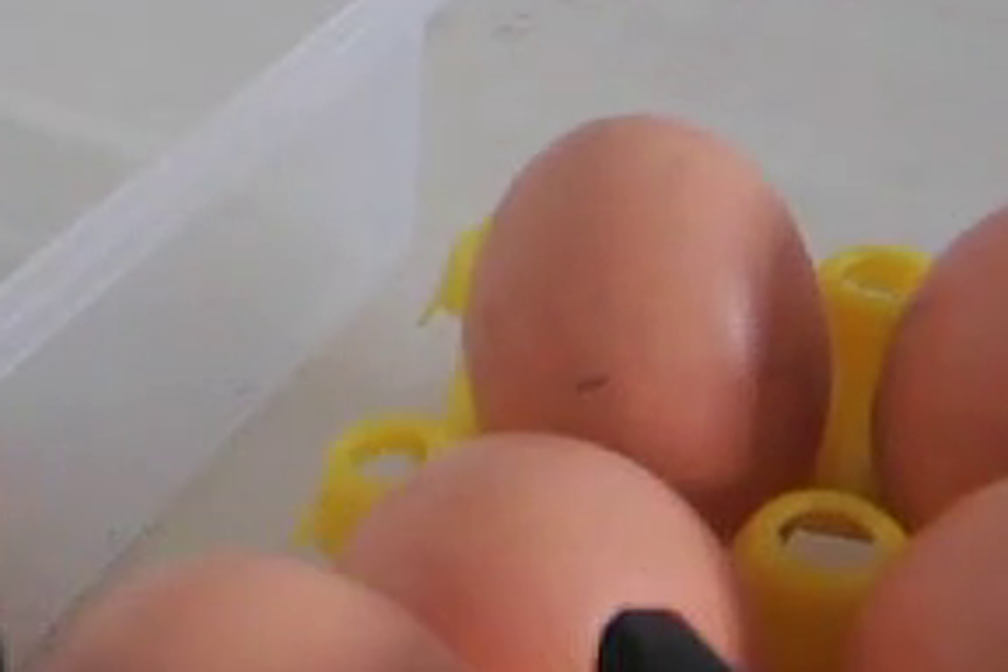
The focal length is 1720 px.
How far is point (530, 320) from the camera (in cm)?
18.5
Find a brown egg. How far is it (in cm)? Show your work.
Location: (645, 323)
Opposite edges: (491, 231), (829, 385)
Size in pixels = √((829 - 491)² + (385 - 231)²) = 371 px
Physical size ≈ 4.1 cm
Depth = focal length × physical size / size in pixels = 1720 × 4.1 / 371 = 19.0 cm
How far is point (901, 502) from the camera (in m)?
0.180
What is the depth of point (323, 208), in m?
0.258
